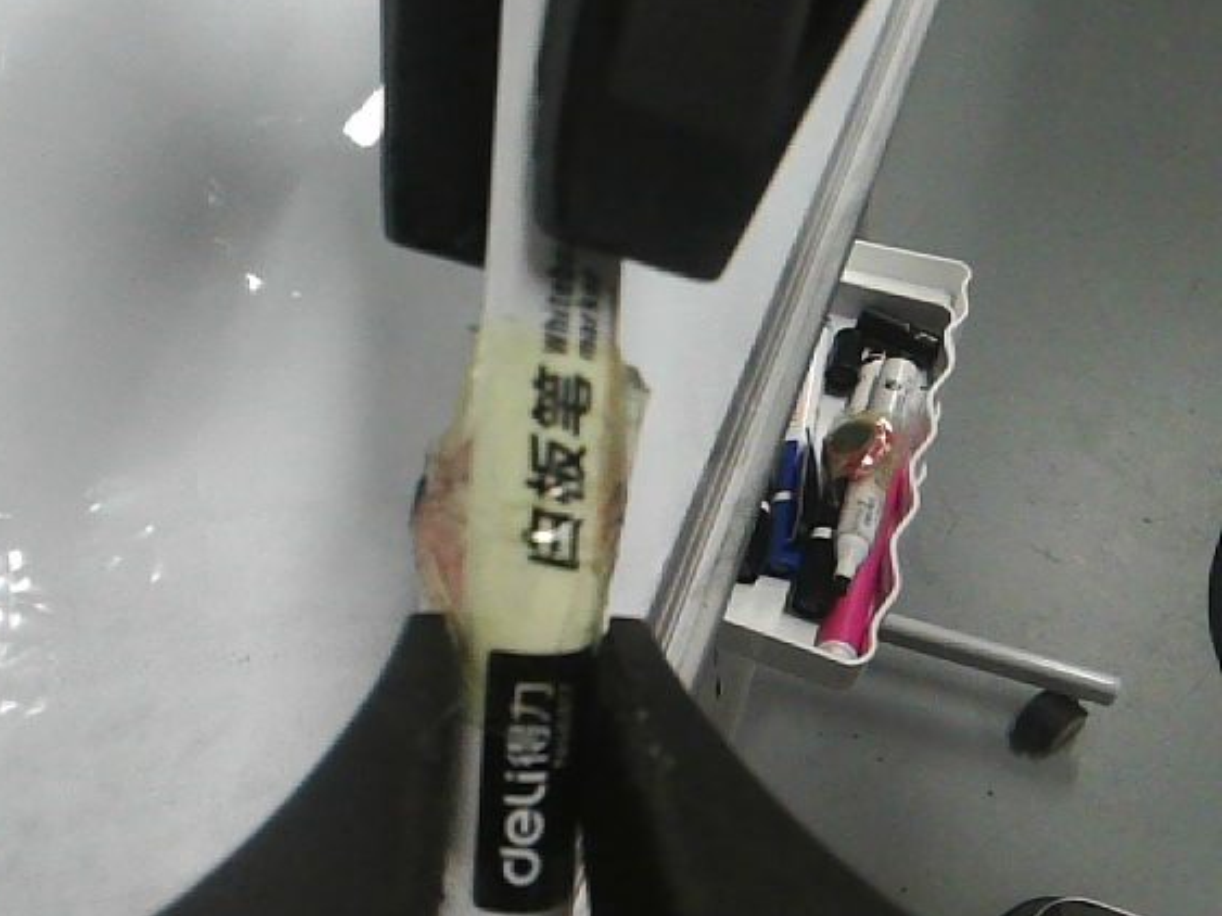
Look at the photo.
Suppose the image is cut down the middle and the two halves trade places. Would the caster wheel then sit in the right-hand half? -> No
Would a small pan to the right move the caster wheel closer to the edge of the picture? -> No
